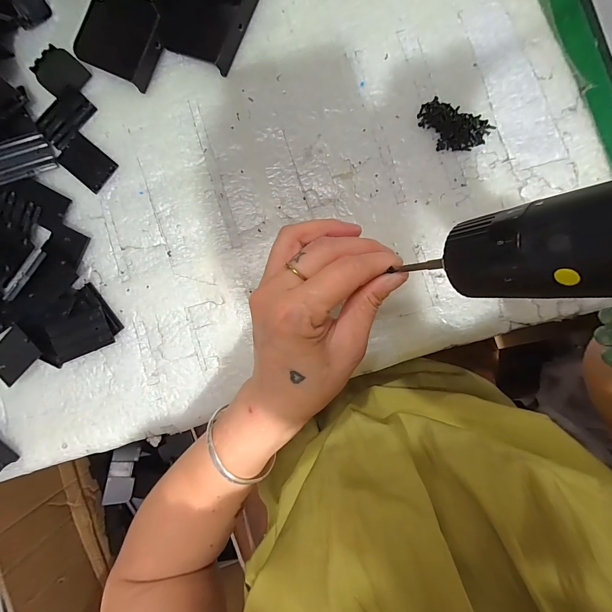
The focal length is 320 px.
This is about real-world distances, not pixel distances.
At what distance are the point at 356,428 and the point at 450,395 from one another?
10.9cm

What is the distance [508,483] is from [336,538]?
3.92 inches

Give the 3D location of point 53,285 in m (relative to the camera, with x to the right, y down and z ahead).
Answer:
(-0.231, -0.019, 0.287)

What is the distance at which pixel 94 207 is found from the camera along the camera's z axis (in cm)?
30.0

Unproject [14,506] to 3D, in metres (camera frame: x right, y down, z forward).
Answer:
(-0.653, 0.449, 0.721)

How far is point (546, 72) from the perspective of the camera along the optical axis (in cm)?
28.6

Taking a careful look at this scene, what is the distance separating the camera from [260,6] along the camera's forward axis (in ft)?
0.967

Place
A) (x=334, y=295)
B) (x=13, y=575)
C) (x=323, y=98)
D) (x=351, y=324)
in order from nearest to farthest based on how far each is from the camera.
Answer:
(x=334, y=295) < (x=351, y=324) < (x=323, y=98) < (x=13, y=575)

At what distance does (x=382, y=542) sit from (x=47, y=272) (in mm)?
332

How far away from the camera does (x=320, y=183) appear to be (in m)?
0.295

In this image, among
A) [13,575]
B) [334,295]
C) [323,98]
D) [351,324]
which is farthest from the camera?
[13,575]

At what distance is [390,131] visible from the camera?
0.294 metres

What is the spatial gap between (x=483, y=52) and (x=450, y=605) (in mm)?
395

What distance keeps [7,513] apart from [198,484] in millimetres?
822

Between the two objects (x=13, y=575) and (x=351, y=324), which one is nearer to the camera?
(x=351, y=324)

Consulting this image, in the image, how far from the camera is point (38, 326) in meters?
0.288

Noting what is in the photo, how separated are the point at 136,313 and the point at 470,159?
1.107 feet

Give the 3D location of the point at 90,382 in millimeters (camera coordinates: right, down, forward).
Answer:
(-202, 72, 300)

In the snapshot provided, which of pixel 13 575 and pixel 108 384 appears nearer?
pixel 108 384

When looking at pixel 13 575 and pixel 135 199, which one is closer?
pixel 135 199

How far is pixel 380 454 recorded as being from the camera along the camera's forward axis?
0.784ft

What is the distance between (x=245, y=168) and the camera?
297mm

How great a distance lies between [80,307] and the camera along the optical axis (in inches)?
11.58
